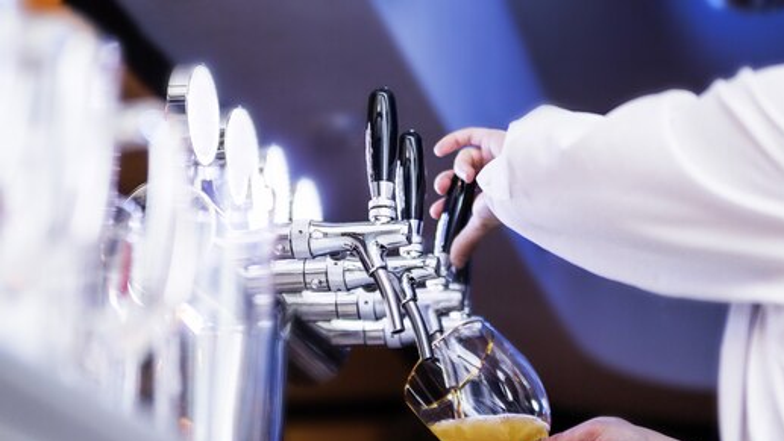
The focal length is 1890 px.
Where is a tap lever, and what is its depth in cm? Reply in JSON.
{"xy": [381, 153], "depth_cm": 168.3}
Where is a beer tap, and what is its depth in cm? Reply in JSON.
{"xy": [378, 212], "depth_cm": 165.5}
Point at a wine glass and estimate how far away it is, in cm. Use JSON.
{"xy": [498, 412], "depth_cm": 160.7}
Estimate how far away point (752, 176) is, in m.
1.403
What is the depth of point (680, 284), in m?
1.476
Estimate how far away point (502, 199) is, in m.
1.597
